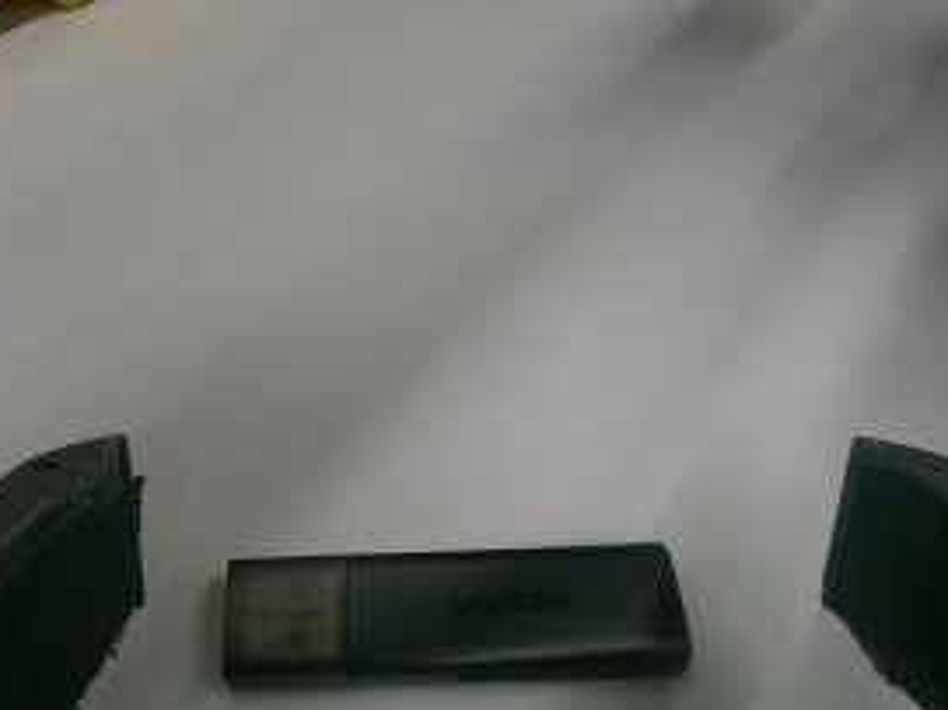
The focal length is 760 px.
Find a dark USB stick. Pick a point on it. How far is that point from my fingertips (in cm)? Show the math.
Where the fingertips would meet: at (481, 470), depth ≈ 11.4 cm
Dark USB stick: at (456, 613), depth ≈ 10.0 cm
Forward = object depth - fingertip depth = 10.0 - 11.4 = -1.4 cm
Right of the fingertips ≈ -0.4 cm
Down from the fingertips ≈ 1.8 cm
Total distance = sqrt(forward^2 + right^2 + down^2) = sqrt((-1.4)^2 + (-0.4)^2 + 1.8^2) = 2.3 cm
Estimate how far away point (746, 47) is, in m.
0.197
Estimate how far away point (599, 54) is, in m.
0.188
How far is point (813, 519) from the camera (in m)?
0.125
